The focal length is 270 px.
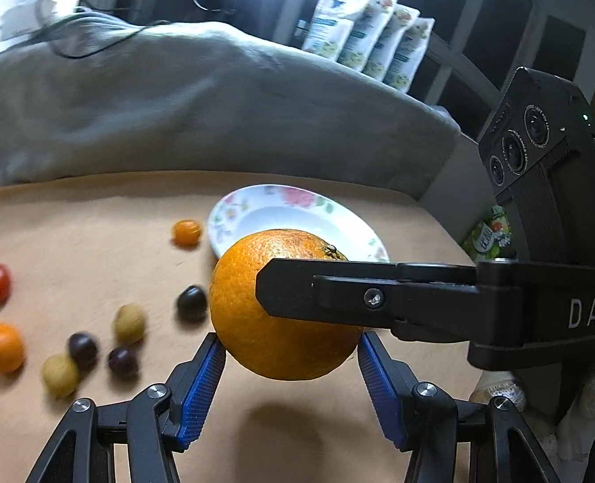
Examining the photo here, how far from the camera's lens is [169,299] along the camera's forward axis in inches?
7.52

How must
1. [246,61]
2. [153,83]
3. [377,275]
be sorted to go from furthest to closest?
[246,61], [153,83], [377,275]

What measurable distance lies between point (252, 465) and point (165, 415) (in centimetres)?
9.8

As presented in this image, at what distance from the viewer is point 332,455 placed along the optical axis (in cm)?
13.3

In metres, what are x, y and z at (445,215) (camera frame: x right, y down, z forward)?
(0.363, -0.072, 0.603)

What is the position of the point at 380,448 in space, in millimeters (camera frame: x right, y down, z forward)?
(59, 142, 143)

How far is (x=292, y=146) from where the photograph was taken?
34.3 cm

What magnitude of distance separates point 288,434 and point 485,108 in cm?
200.4

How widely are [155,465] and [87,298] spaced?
0.179 metres

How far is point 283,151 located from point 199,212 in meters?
0.136

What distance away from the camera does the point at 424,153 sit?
436 millimetres

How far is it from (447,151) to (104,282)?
1.826 ft

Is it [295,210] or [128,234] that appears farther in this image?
[295,210]

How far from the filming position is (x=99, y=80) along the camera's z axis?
187 millimetres

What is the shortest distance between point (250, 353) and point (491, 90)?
193.9cm

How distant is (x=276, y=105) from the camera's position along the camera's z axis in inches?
11.49

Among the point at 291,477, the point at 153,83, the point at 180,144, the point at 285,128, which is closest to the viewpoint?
the point at 291,477

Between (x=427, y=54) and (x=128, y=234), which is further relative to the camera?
(x=427, y=54)

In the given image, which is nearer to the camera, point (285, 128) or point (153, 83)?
point (153, 83)

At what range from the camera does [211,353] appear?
9.5cm

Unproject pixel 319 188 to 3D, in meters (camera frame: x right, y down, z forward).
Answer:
(0.031, -0.077, 0.386)

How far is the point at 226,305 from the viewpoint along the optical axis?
95mm

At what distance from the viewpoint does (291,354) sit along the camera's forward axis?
0.088 metres
